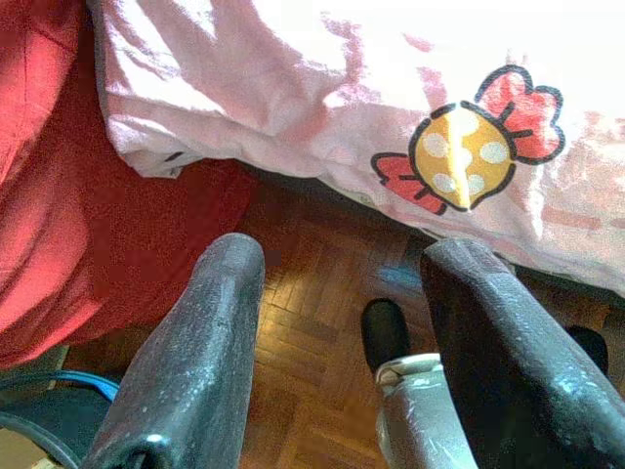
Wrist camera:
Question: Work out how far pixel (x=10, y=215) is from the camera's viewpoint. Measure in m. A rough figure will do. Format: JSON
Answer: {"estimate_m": 0.29}

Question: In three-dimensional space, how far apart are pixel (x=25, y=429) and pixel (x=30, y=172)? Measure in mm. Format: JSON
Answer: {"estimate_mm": 307}

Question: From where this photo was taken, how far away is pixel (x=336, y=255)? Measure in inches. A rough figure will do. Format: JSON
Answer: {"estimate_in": 26}

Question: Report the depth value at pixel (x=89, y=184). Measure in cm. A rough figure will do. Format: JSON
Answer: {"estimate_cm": 35}

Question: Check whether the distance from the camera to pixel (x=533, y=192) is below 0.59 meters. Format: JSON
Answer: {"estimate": true}

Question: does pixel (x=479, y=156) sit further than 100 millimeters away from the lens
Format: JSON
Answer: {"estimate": true}

